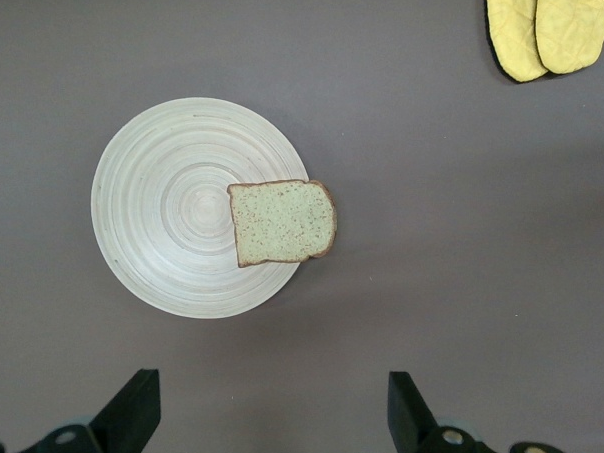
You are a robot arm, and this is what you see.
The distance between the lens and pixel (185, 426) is 60 cm.
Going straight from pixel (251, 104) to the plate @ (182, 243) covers 22 cm.
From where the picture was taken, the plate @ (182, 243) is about 55 cm away.
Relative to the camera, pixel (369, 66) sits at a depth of 54 cm.
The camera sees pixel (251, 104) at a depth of 54 cm.
